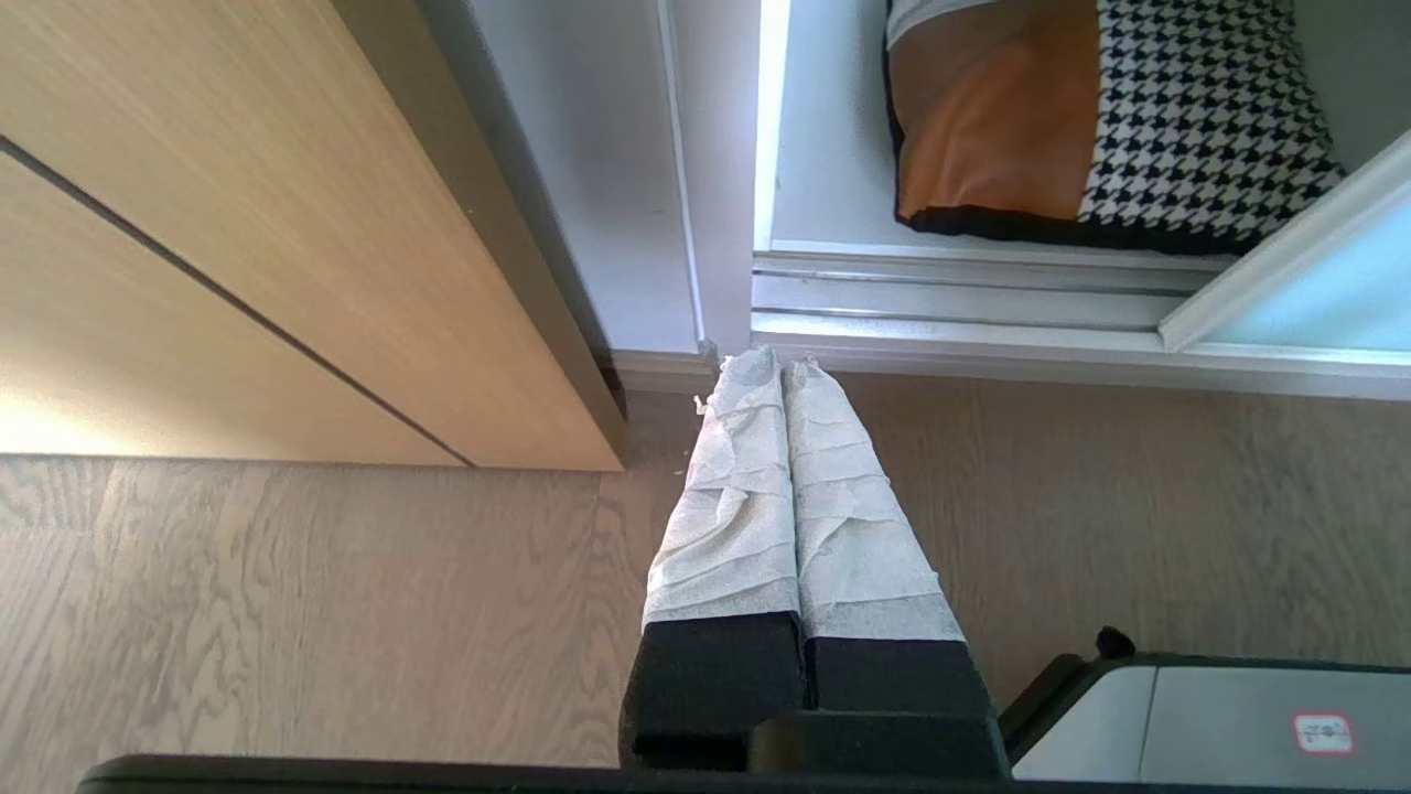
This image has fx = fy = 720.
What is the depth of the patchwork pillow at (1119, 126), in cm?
62.0
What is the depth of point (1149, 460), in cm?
72.1
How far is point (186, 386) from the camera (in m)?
0.502
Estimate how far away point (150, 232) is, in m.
0.309
